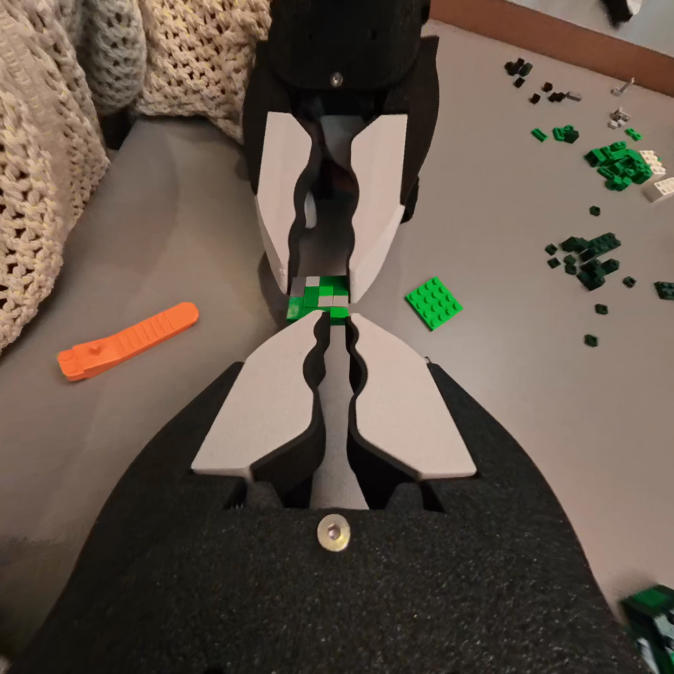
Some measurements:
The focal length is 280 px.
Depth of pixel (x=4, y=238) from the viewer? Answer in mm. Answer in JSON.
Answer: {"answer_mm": 135}
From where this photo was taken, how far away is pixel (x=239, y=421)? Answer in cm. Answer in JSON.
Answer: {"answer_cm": 7.4}
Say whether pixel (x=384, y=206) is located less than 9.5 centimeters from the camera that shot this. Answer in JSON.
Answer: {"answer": false}
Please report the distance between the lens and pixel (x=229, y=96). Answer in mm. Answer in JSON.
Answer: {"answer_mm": 211}
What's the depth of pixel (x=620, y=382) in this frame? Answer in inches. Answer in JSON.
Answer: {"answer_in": 8.6}
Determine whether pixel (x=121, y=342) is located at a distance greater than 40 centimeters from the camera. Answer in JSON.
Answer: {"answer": false}
